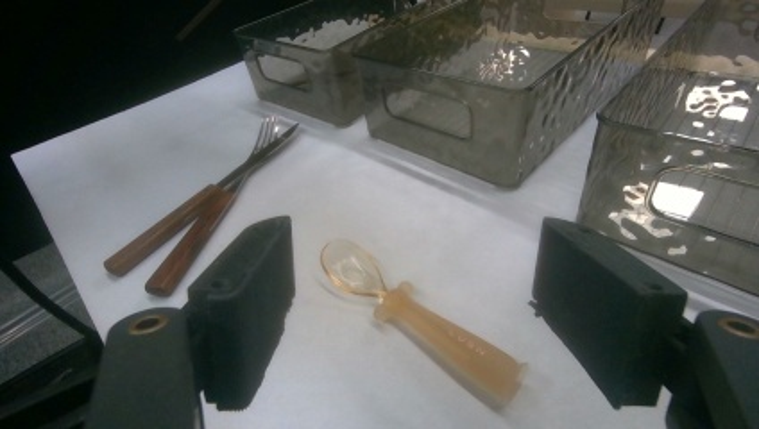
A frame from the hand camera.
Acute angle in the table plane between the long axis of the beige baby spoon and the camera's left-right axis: 50°
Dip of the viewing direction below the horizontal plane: 42°
